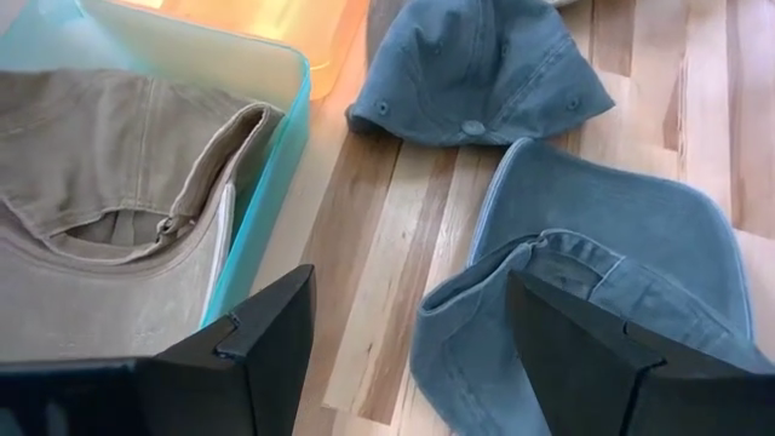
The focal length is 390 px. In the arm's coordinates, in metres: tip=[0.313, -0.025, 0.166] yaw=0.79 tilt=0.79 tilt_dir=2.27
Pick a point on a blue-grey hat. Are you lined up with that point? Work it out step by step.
Blue-grey hat: pixel (612, 231)
Going straight down, the gripper lands at: (384, 354)
Error right in the picture ≈ 0.159 m
Error up in the picture ≈ 0.081 m
Picture right, in the arm's axes = (cos(yaw), sin(yaw)) = (cos(0.79), sin(0.79)) = (0.704, 0.710)
Picture up, in the arm's axes = (-sin(yaw), cos(yaw)) = (-0.710, 0.704)
Move = error right × picture right + error up × picture up = 0.159 × (0.704, 0.710) + 0.081 × (-0.710, 0.704) = (0.054, 0.170) m
Target = tip + move = (0.313, -0.025) + (0.054, 0.170) = (0.367, 0.145) m
Length of the move = √(0.054² + 0.170²) = 0.178 m
Lined up (within 0.02 m)? 0.178 ≥ 0.02, so no
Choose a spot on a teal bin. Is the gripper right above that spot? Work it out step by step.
Teal bin: pixel (92, 34)
Going straight down, the gripper lands at: (384, 354)
Error right in the picture ≈ -0.215 m
Error up in the picture ≈ 0.210 m
Picture right, in the arm's axes = (cos(yaw), sin(yaw)) = (cos(0.79), sin(0.79)) = (0.704, 0.710)
Picture up, in the arm's axes = (-sin(yaw), cos(yaw)) = (-0.710, 0.704)
Move = error right × picture right + error up × picture up = -0.215 × (0.704, 0.710) + 0.210 × (-0.710, 0.704) = (-0.300, -0.005) m
Target = tip + move = (0.313, -0.025) + (-0.300, -0.005) = (0.013, -0.030) m
Length of the move = √((-0.300)² + (-0.005)²) = 0.300 m
Lined up (within 0.02 m)? 0.300 ≥ 0.02, so no
